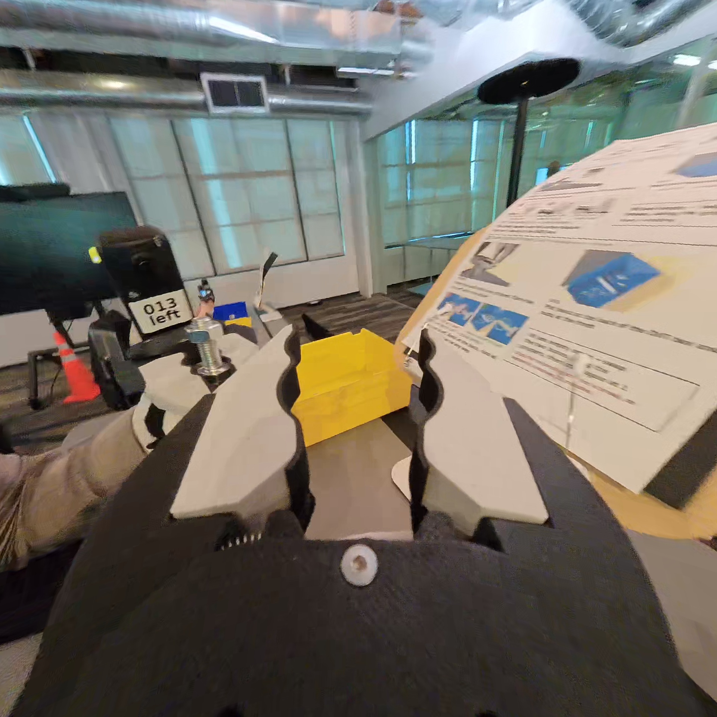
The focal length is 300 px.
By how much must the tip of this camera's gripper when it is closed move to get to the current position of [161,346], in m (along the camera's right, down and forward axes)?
(-0.148, 0.006, 0.074)

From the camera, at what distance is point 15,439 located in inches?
102.58

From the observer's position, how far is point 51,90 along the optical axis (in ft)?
9.726

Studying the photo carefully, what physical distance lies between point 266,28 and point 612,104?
3.667 meters

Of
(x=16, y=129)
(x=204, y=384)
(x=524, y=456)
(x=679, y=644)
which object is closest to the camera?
(x=524, y=456)

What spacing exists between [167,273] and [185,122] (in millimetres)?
5397

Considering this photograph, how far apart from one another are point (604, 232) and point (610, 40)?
348.2 cm

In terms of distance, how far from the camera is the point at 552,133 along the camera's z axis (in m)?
3.962

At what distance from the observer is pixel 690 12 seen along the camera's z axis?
235.8 cm

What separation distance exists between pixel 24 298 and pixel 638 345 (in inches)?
172.10

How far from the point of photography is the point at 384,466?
1.508ft

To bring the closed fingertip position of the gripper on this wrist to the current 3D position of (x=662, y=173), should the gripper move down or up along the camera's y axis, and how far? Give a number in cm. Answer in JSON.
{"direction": "up", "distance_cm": 16.4}

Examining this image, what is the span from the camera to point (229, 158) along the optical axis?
4401 millimetres

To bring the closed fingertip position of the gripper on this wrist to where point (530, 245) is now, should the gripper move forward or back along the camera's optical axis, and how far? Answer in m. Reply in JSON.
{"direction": "forward", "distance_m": 0.190}

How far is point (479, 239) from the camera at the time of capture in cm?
40.7

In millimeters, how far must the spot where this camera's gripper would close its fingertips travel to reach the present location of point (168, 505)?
109

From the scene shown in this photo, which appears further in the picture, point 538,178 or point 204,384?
point 538,178

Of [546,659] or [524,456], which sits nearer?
[546,659]

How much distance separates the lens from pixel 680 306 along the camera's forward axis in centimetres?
21.8

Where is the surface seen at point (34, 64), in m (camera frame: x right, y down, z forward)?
(-3.176, -2.883, 2.949)

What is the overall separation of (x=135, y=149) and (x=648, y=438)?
5628mm

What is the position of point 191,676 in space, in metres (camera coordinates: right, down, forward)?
(-0.022, 0.041, 0.039)

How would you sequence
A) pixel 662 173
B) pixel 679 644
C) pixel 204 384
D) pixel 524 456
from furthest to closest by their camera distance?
pixel 662 173 → pixel 679 644 → pixel 204 384 → pixel 524 456

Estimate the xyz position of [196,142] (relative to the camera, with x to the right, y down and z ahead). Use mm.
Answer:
(-2246, -3009, 4183)

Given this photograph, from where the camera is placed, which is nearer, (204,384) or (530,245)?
(204,384)

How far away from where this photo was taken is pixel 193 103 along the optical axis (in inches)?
135.36

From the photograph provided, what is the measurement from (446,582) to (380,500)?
1.286 feet
